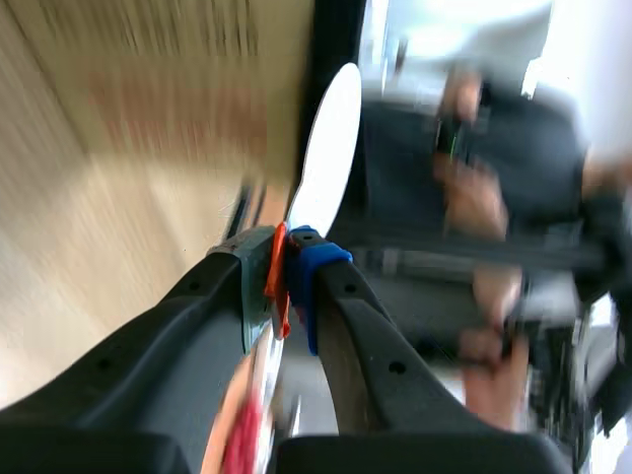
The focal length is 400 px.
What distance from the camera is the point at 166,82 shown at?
0.468ft

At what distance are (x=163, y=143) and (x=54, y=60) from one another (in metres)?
0.047

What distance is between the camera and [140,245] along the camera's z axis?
0.240 metres

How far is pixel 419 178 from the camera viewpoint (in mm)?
875

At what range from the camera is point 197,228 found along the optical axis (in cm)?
32.0

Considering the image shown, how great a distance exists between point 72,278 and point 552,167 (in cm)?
100.5

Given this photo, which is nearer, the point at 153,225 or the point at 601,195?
the point at 153,225

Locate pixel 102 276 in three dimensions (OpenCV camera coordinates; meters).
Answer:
(-0.112, 0.021, 0.208)

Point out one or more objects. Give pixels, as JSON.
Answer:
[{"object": "white paddle", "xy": [326, 145]}]

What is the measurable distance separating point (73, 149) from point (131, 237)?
0.068 m

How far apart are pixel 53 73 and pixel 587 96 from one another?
9.238 feet

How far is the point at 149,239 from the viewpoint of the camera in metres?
0.248

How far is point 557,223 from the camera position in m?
0.915

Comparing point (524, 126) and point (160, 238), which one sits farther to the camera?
point (524, 126)

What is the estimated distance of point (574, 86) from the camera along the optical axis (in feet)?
7.419

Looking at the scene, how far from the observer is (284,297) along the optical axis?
119 millimetres

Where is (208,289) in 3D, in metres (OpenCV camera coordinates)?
(-0.023, 0.011, 0.085)

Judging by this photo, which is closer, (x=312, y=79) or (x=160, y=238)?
(x=312, y=79)
